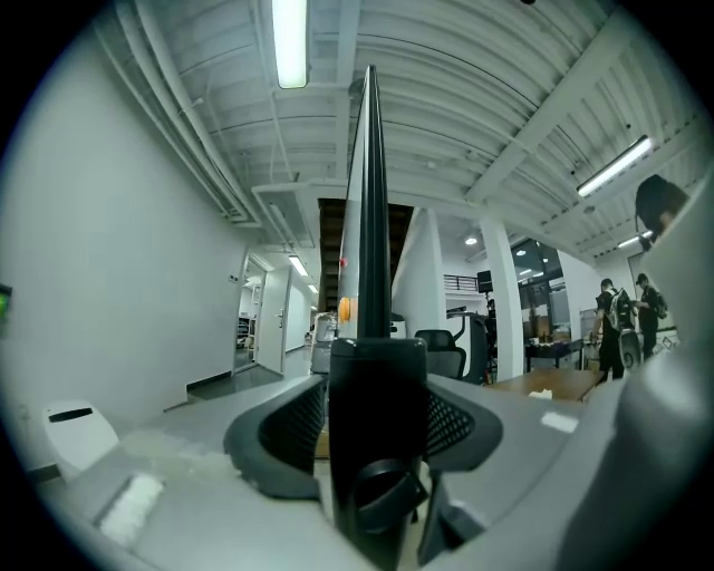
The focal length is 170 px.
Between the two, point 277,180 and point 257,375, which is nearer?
point 277,180

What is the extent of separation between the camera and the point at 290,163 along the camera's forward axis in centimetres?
163.3

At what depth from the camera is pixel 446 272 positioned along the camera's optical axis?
3723mm

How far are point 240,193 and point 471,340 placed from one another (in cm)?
341.1

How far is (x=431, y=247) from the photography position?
1900mm

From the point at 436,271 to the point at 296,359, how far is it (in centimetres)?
333.6

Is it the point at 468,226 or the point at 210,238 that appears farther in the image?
the point at 468,226

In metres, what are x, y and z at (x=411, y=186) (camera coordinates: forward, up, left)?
(1.764, 1.172, -0.611)

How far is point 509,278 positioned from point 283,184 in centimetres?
287.9

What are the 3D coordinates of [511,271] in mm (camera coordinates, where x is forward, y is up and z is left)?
(1676, 185, -1901)

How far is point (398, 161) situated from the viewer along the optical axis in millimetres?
1586

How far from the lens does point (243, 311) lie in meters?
3.45

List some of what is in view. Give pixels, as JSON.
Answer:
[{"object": "black frame post", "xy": [375, 378]}, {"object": "round black knob", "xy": [384, 491]}]

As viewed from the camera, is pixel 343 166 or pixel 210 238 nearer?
pixel 343 166

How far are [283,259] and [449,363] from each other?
11.544 feet

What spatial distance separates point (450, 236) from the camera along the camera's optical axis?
9.442 feet

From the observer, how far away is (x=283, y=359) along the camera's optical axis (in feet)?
9.76

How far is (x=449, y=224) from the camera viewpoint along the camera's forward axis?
2.62 metres
